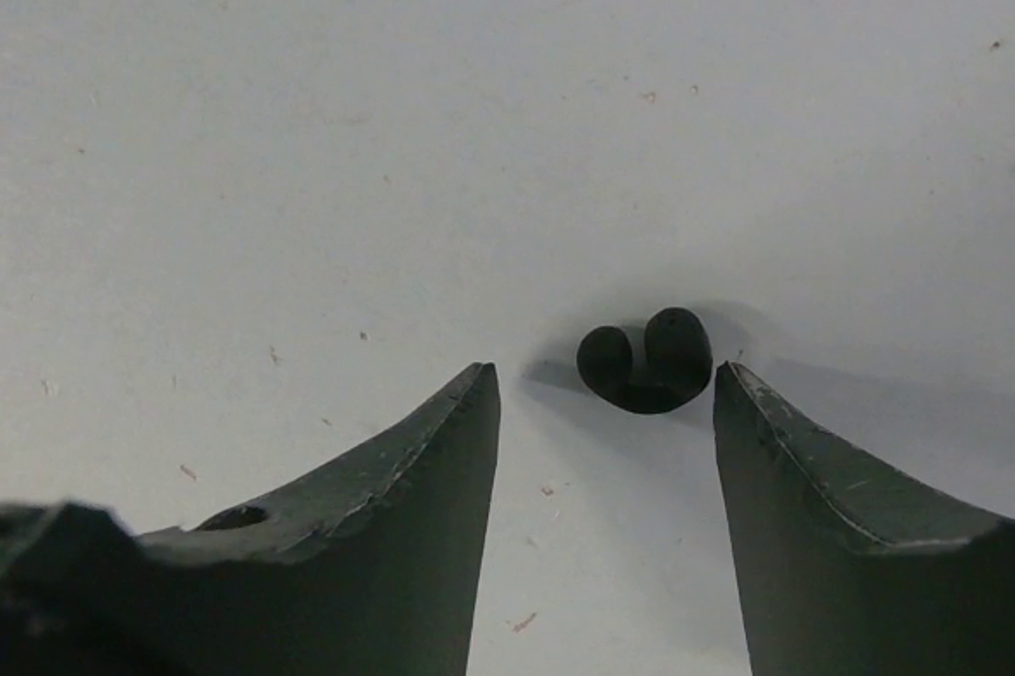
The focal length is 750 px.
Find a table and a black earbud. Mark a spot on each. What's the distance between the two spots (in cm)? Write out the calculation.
Table: pixel (216, 135), depth ≈ 14.3 cm
Black earbud: pixel (656, 361), depth ≈ 14.7 cm
Gap across the image ≈ 9.6 cm
Depth gap = 14.7 - 14.3 = 0.4 cm
Total distance = √(gap across the image² + depth gap²) = √(9.6² + 0.4²) = 9.6 cm
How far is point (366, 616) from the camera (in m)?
0.07
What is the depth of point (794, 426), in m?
0.11
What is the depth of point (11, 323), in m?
0.15
